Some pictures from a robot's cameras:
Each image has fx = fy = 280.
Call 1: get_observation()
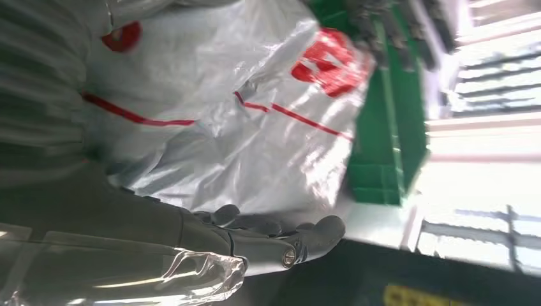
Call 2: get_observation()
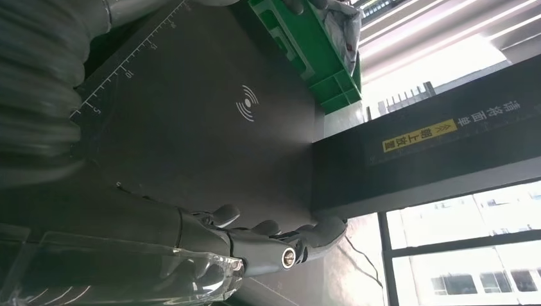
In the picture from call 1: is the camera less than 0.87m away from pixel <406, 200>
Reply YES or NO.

YES

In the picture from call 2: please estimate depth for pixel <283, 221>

0.344m

